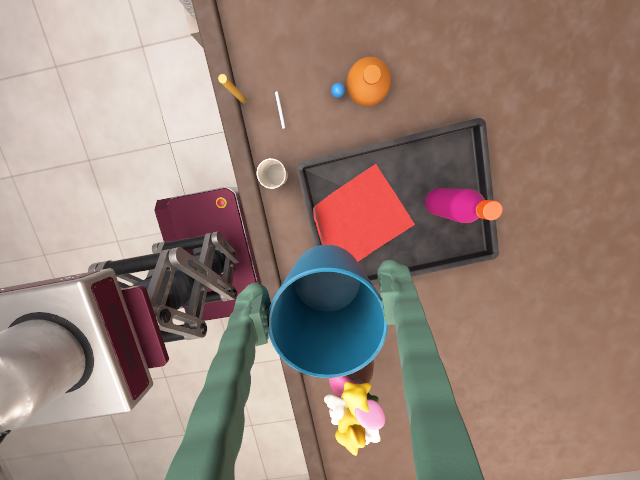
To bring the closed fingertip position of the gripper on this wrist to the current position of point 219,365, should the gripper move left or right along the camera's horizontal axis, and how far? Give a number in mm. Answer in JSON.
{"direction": "left", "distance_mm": 40}

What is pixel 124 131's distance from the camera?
138.7 cm

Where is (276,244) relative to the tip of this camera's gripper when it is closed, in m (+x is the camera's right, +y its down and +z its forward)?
(-0.115, -0.021, 0.523)

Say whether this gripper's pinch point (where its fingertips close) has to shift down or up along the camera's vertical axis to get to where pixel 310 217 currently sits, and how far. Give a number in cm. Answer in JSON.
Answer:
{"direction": "up", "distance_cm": 8.6}

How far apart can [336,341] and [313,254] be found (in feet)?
0.204

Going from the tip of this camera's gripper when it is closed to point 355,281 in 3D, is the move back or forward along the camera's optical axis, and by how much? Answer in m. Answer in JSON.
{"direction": "forward", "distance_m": 0.047}

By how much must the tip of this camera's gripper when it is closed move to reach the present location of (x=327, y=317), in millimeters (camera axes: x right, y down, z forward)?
(4, 30, 44)

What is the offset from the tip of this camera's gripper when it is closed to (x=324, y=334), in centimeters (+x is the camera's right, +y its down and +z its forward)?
(0.1, 3.6, 2.3)

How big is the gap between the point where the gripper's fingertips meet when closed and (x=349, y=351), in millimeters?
42

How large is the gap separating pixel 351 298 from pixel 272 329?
3.38 inches

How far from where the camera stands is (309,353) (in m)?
0.171

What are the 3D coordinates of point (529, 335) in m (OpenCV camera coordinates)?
(0.575, 0.262, 0.733)

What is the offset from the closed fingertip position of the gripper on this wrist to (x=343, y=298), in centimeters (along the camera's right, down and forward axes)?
(1.7, 1.6, 5.0)

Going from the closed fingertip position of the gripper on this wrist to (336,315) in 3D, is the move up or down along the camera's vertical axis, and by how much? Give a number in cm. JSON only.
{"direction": "down", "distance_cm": 2.9}

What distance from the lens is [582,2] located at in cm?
56.9

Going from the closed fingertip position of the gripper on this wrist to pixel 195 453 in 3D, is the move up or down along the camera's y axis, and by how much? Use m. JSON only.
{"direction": "down", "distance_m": 0.020}

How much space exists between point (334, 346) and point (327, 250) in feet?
0.215

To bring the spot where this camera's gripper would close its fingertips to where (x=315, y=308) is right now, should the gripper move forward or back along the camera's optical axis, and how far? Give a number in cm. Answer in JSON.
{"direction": "forward", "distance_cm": 5.2}

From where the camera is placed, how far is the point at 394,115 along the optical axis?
623 millimetres

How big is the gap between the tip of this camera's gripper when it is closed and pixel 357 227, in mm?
509
